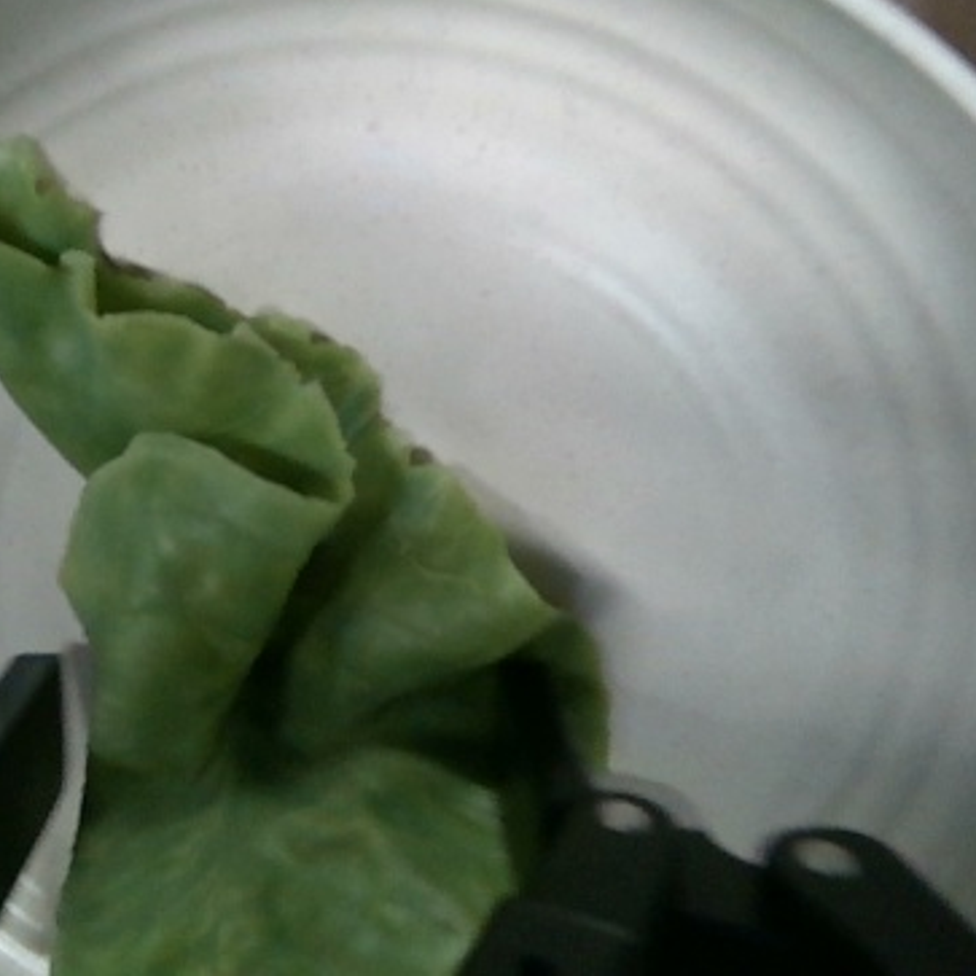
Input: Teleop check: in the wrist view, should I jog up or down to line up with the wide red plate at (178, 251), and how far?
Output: Not in the image
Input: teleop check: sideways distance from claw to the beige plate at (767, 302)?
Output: Right by 2.4 inches
